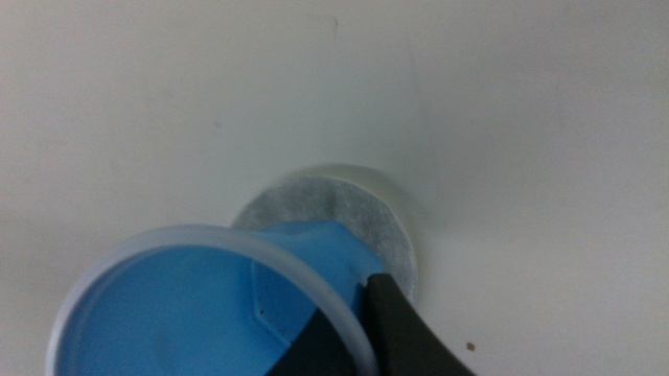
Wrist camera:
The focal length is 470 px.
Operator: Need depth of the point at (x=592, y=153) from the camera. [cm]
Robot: Its depth is about 18.5 centimetres.
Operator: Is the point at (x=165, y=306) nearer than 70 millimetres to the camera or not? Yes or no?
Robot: No
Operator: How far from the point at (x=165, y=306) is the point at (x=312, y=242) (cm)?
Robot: Around 6.2 centimetres.
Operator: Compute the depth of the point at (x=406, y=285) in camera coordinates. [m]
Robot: It's roughly 0.196 metres from the lens.
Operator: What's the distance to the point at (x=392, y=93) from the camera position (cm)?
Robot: The depth is 20.2 centimetres.
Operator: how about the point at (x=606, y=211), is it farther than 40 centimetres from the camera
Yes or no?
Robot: No
